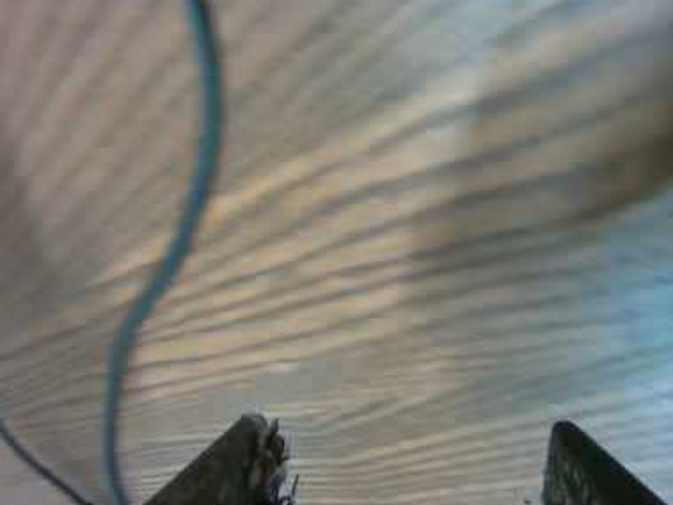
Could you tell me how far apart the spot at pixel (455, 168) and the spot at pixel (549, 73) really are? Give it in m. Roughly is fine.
~0.03 m
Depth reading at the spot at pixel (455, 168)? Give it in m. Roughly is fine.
~0.12 m
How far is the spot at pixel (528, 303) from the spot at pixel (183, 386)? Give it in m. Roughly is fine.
~0.14 m
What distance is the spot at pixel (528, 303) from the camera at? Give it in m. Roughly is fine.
~0.12 m
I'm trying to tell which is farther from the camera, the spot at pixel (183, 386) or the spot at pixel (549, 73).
the spot at pixel (183, 386)
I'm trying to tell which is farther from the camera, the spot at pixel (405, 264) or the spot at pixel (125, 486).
the spot at pixel (125, 486)
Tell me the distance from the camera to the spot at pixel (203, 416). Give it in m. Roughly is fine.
~0.23 m
